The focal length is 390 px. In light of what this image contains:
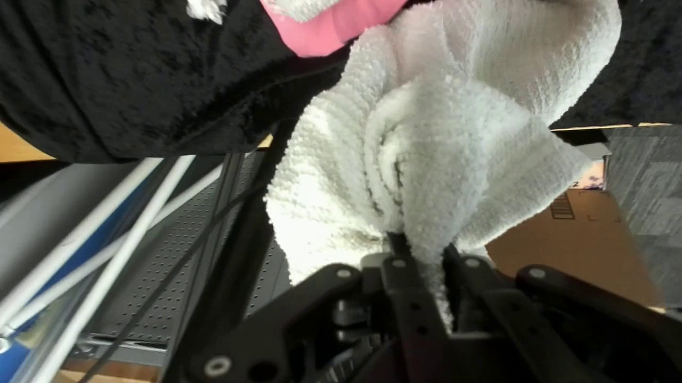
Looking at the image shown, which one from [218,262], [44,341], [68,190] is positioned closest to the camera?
[218,262]

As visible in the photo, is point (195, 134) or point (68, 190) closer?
point (195, 134)

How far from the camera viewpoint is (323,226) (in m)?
0.154

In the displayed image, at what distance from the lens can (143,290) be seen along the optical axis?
0.997 meters

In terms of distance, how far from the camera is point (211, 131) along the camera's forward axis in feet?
1.255

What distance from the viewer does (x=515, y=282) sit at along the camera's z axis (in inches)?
4.89

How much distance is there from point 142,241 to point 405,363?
120.1 centimetres

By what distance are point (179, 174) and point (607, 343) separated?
3.470 ft

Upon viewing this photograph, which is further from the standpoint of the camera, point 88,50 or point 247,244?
point 88,50

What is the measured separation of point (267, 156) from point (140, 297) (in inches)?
34.28

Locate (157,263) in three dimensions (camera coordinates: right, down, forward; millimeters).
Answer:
(-499, 189, 1054)

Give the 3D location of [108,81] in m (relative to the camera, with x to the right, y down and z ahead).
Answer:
(-0.224, -0.108, 0.374)

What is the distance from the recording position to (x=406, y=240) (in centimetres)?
14.5

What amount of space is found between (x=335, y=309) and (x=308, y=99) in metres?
0.235

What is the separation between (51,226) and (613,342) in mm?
1410

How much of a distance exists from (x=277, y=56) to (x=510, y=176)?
0.746 feet

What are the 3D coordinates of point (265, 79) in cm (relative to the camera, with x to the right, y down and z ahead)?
(-6.3, -9.3, 31.9)

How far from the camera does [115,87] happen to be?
0.378 m

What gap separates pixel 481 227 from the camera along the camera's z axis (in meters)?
0.148

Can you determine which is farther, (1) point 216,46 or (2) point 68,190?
(2) point 68,190

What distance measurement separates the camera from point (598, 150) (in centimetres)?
75.5

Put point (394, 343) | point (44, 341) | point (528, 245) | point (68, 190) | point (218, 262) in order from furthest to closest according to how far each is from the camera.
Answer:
point (68, 190), point (44, 341), point (528, 245), point (218, 262), point (394, 343)

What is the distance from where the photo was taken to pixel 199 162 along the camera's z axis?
48.94 inches
